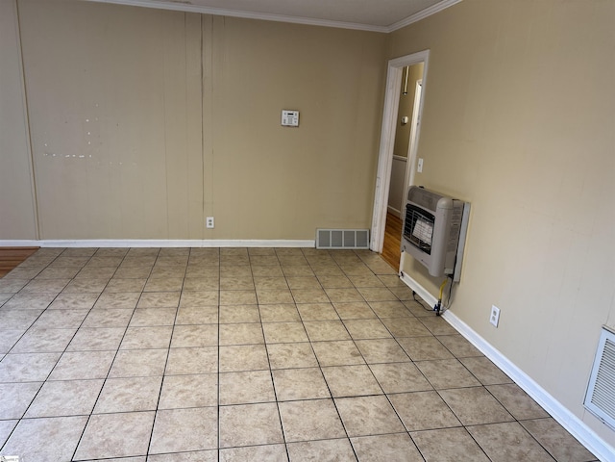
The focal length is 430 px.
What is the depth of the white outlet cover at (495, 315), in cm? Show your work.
Edges: (496, 306), (493, 326)
Actual span ≈ 12.7 cm
Span in the image = √((496 − 493)² + (326 − 306)²) = 20 px
Depth = focal length × actual span / span in the image = 430 × 12.7 / 20 = 273.1 cm
